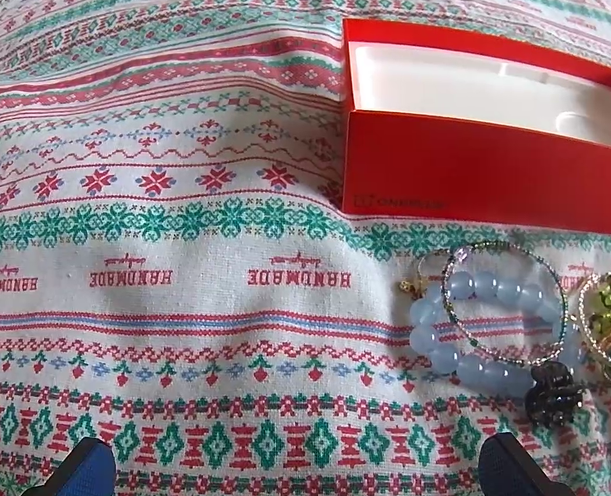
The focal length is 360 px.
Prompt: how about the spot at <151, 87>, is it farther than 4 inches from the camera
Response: Yes

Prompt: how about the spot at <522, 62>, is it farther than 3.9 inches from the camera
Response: Yes

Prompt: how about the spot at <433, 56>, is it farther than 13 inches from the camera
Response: No

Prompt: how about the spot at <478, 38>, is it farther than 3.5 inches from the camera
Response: Yes

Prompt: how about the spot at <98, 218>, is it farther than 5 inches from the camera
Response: Yes

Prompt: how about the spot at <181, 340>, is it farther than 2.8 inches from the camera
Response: Yes

